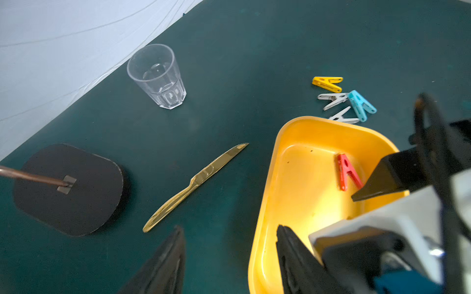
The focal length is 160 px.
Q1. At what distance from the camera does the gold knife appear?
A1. about 28 centimetres

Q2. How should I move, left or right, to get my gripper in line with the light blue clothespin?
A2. right

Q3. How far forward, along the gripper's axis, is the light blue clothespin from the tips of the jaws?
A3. about 24 centimetres

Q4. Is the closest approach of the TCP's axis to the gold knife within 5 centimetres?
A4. no

